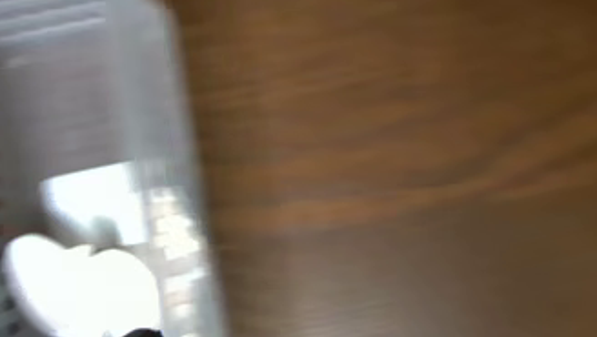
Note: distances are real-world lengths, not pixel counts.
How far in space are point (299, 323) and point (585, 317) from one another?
6.20 inches

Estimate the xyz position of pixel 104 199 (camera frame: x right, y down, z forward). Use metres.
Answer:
(-0.106, 0.017, 0.350)

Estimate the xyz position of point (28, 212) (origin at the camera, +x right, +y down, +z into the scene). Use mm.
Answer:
(-149, 24, 358)

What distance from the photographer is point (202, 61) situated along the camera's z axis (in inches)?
13.56

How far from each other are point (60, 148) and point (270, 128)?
0.119 metres

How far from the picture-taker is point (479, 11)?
31.5 centimetres

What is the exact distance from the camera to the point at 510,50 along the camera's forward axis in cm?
31.2

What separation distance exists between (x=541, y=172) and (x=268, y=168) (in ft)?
0.497

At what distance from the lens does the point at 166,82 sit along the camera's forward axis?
325 mm

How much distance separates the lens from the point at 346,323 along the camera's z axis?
0.329 m

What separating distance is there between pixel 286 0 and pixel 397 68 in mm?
73

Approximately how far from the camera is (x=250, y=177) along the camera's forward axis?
0.339 m

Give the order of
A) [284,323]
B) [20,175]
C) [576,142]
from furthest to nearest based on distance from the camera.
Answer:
[20,175] > [284,323] > [576,142]

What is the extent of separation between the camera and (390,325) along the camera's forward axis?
32.4 centimetres

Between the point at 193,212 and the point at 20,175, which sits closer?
the point at 193,212

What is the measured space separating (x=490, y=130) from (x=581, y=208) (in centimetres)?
6.6

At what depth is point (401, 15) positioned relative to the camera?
323 mm

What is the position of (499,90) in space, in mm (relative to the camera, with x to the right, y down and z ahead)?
(111, -43, 313)

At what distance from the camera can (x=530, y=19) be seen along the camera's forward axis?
31.0cm

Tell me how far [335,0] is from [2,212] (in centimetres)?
21.7

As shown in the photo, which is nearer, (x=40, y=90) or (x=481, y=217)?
(x=481, y=217)

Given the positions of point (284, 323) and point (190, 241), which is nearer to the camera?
point (190, 241)

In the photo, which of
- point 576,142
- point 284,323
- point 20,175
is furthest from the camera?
point 20,175
